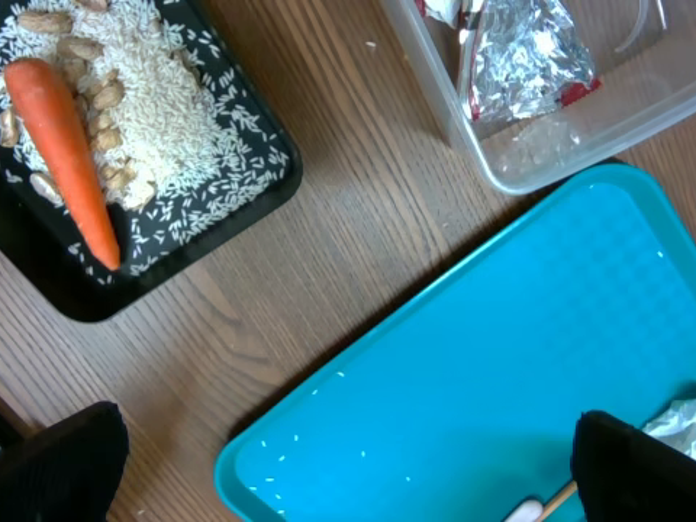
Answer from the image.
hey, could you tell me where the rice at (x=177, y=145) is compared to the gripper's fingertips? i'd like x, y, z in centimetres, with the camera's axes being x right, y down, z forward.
(-11.2, -10.9, 21.0)
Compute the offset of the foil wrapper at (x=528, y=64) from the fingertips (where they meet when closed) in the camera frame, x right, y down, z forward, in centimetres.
(10.8, -15.3, 18.7)
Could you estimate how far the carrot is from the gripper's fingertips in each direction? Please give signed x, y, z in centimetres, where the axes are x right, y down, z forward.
(-17.3, -13.0, 16.4)
